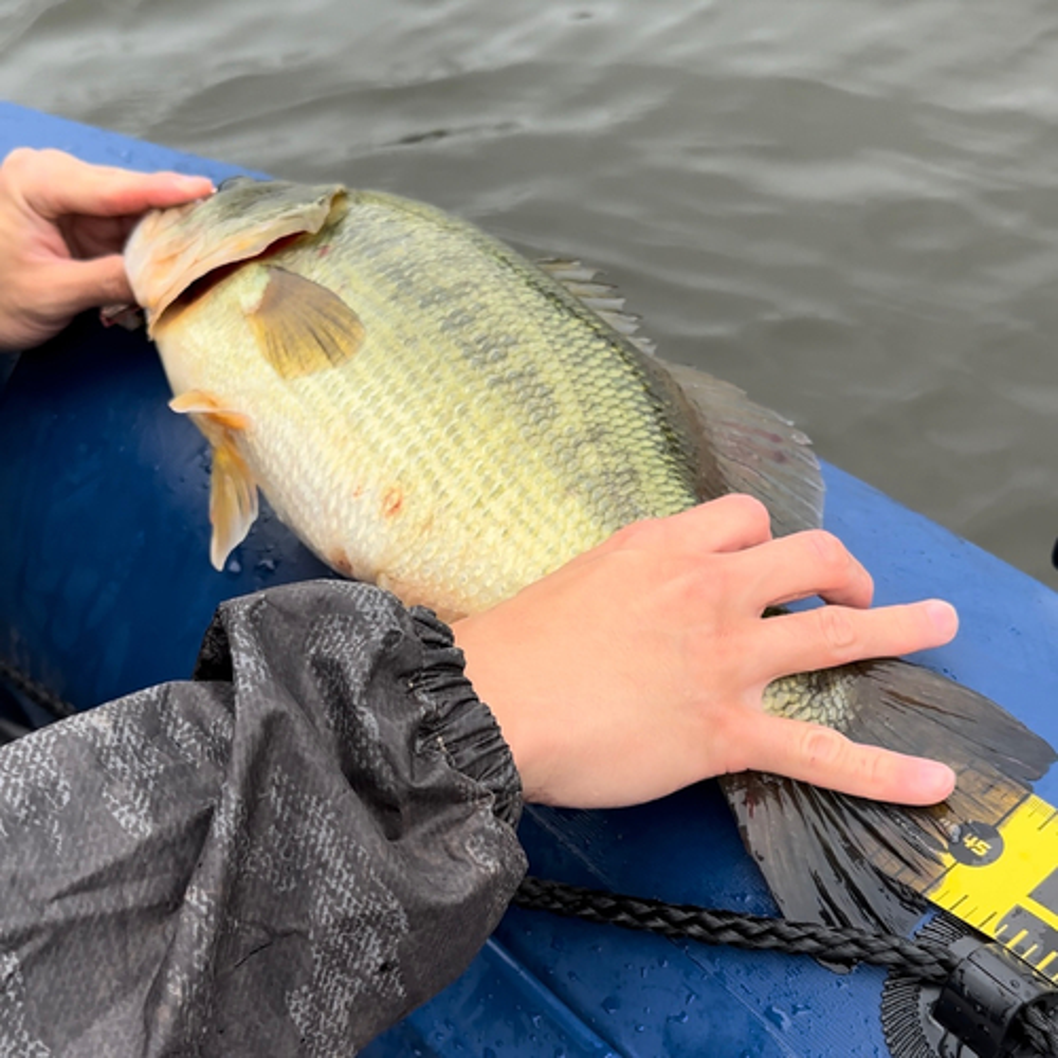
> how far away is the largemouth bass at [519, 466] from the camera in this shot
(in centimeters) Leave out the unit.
65.9
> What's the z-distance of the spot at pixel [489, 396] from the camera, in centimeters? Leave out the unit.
68.1
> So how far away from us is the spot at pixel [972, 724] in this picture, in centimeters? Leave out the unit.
58.6
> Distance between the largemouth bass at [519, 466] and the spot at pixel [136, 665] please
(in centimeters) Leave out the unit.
18.8
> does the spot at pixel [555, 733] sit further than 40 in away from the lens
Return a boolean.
false
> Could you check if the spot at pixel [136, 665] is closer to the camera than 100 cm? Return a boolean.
true
